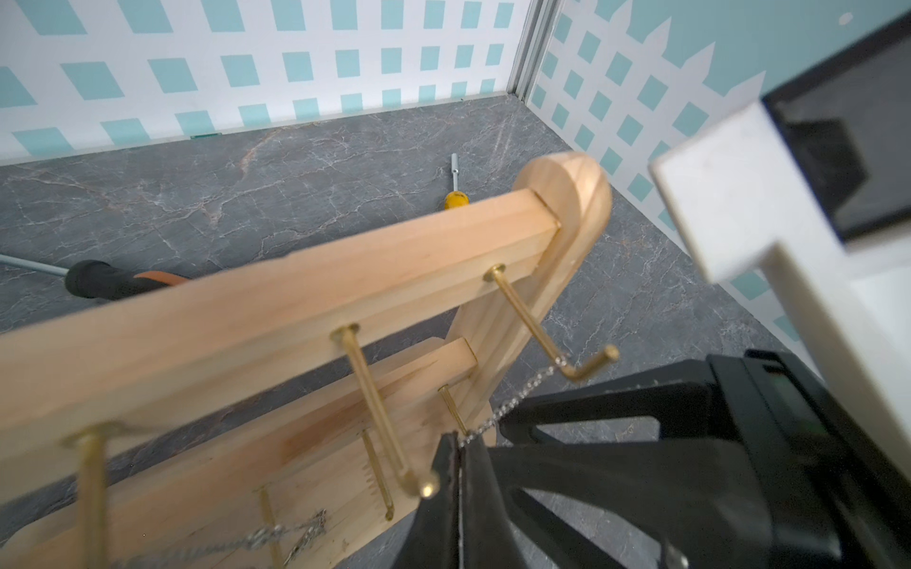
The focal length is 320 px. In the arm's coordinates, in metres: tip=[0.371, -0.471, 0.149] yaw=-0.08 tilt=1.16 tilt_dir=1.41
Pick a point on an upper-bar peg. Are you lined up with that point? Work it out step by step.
Upper-bar peg: pixel (608, 356)
Spot straight below the gripper: (419, 504)
Error right in the picture ≈ 0.019 m
Error up in the picture ≈ 0.007 m
Picture right, in the arm's axes = (cos(yaw), sin(yaw)) = (cos(-0.08), sin(-0.08)) = (0.997, -0.080)
Picture up, in the arm's axes = (-sin(yaw), cos(yaw)) = (0.080, 0.997)
Move = error right · picture right + error up · picture up = 0.019 · (0.997, -0.080) + 0.007 · (0.080, 0.997) = (0.020, 0.005) m
Target = tip + move = (0.371, -0.471) + (0.020, 0.005) = (0.391, -0.466) m
Distance to move = √(0.020² + 0.005²) = 0.021 m
Lined up (within 0.02 m)? 0.021 ≥ 0.02, so no
